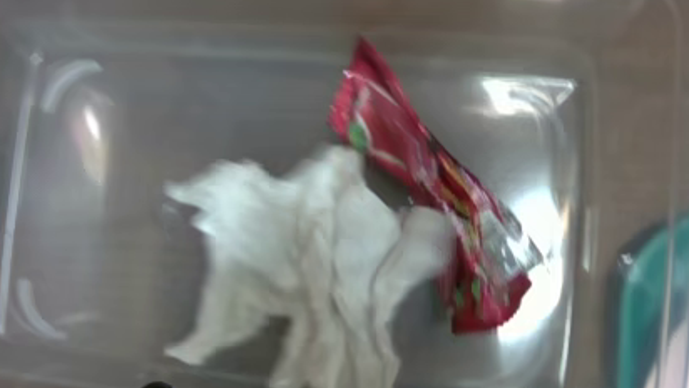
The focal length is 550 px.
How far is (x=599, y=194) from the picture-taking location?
10.08 inches

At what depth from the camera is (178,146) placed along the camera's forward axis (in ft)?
0.967

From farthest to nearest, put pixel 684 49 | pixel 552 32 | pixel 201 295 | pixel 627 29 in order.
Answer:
pixel 201 295, pixel 552 32, pixel 627 29, pixel 684 49

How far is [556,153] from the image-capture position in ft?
0.857

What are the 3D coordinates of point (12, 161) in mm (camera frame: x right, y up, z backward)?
(-180, 17, -306)

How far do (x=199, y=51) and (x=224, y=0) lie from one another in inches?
2.44

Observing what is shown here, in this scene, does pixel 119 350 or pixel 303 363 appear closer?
pixel 303 363

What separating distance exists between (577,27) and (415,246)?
4.48 inches

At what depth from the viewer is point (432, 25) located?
241 mm

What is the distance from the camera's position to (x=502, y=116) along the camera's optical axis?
0.268 metres

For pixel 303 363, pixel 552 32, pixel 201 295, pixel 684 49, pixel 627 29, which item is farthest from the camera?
pixel 201 295

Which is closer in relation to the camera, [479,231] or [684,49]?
[684,49]

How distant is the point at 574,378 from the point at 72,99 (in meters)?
0.298

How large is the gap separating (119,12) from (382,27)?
12.6 centimetres

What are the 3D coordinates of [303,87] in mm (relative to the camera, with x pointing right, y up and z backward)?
(-21, 55, -287)

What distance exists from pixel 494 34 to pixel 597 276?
12.3 centimetres

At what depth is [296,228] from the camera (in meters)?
0.257

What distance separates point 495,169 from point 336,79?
93 mm

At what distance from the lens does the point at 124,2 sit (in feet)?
0.838

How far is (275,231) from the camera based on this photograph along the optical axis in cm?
26.1

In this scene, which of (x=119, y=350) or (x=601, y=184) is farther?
(x=119, y=350)

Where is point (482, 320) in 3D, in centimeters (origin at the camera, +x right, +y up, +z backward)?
(6.4, -5.9, -24.6)

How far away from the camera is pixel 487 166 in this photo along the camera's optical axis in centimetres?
26.6
